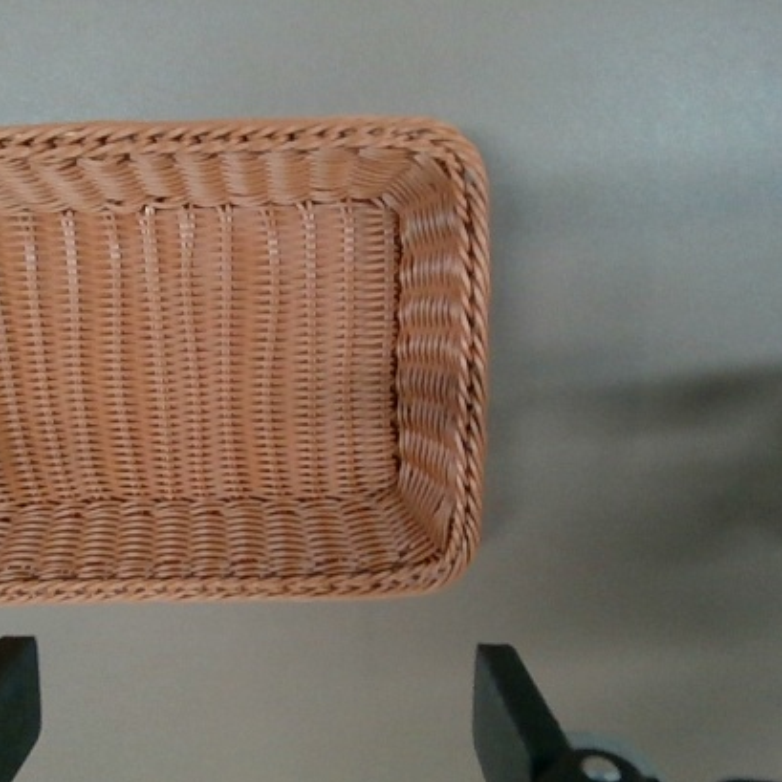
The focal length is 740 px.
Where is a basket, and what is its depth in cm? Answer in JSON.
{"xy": [450, 360], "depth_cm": 38.3}
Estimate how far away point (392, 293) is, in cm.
41.6
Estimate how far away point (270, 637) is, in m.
0.48
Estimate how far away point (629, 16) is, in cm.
38.6
